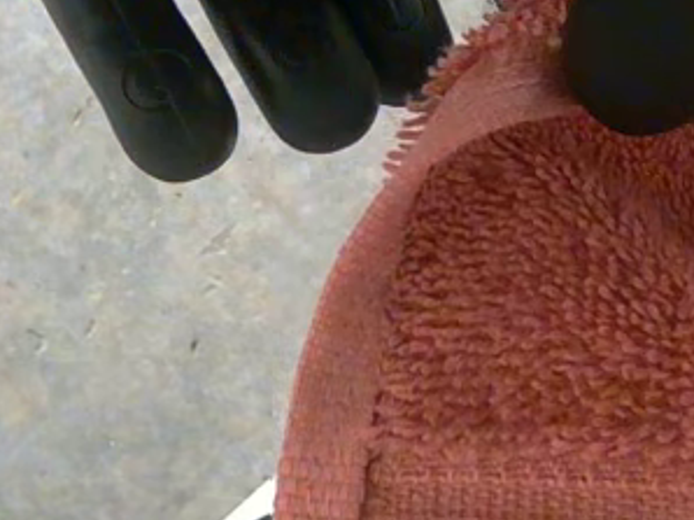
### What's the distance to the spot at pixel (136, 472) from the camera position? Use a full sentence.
The camera sees the spot at pixel (136, 472) at a depth of 0.611 m.

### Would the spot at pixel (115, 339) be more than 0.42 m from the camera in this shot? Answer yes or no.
Yes.

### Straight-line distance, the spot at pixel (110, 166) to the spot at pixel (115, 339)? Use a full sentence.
The straight-line distance between the spot at pixel (110, 166) and the spot at pixel (115, 339) is 0.109 m.

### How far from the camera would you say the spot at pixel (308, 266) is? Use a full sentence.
The distance between the lens and the spot at pixel (308, 266) is 0.626 m.

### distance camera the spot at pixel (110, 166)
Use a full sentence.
The image puts the spot at pixel (110, 166) at a depth of 0.593 m.

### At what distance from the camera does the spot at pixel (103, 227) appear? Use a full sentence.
The spot at pixel (103, 227) appears at a camera distance of 0.595 m.

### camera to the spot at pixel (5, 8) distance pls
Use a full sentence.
The camera is separated from the spot at pixel (5, 8) by 0.571 m.

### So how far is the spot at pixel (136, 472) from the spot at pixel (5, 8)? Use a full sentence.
The distance of the spot at pixel (136, 472) from the spot at pixel (5, 8) is about 0.303 m.

